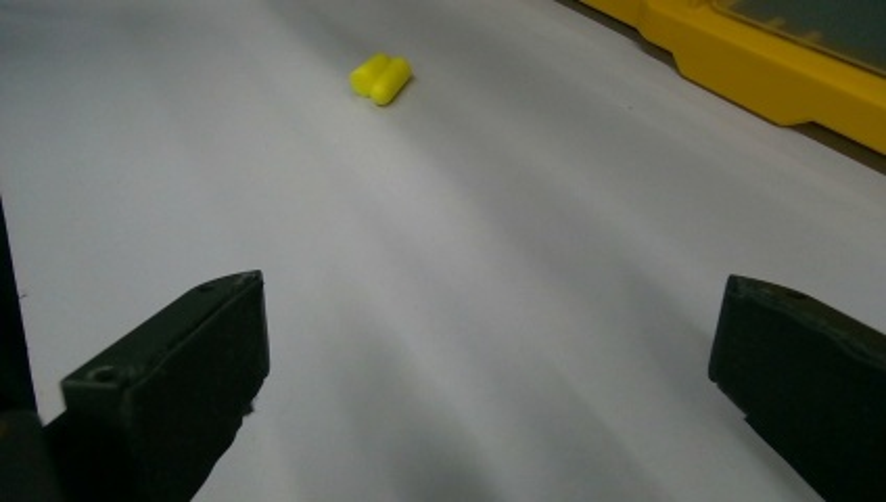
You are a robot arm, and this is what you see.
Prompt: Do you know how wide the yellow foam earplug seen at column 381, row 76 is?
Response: The yellow foam earplug seen at column 381, row 76: about 2.5 centimetres.

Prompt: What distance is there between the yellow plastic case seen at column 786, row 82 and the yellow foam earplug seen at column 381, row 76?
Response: About 16.8 centimetres, straight-line.

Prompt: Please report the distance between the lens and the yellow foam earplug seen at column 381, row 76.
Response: The camera is 21.4 centimetres from the yellow foam earplug seen at column 381, row 76.

